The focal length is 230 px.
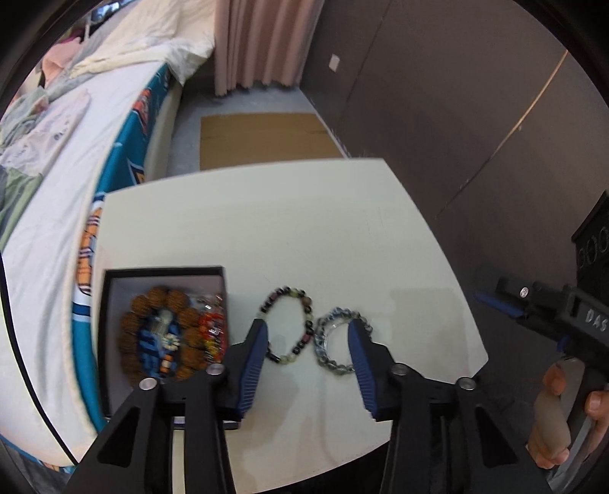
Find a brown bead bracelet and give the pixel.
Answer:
(160,300)

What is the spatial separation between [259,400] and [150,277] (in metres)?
0.136

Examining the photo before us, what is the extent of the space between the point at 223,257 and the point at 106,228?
0.531ft

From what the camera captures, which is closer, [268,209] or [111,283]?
[111,283]

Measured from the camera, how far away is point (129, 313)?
149mm

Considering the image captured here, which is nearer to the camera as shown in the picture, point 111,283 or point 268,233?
point 111,283

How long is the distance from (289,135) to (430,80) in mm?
747

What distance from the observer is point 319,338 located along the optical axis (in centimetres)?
21.0

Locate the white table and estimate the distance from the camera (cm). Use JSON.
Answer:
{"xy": [305, 228], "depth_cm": 26.5}

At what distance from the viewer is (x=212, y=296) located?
0.643 ft

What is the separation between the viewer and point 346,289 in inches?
9.51

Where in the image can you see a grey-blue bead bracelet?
(324,350)

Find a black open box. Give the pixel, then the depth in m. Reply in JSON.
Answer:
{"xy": [110, 289], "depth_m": 0.138}

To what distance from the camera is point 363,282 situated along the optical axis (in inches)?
9.84

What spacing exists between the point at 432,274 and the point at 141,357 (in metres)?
0.334

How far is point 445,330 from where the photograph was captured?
243 mm

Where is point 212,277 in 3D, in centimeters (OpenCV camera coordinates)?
(-7.2, 1.0, 16.9)

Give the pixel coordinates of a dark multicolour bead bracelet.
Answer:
[308,323]

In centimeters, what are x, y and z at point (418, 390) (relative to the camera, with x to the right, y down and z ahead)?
(3.7, 4.2, 6.3)

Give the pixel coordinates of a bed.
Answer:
(57, 171)

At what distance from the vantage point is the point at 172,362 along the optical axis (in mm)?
148

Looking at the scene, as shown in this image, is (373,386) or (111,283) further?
(111,283)

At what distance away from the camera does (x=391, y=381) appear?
2.83 inches
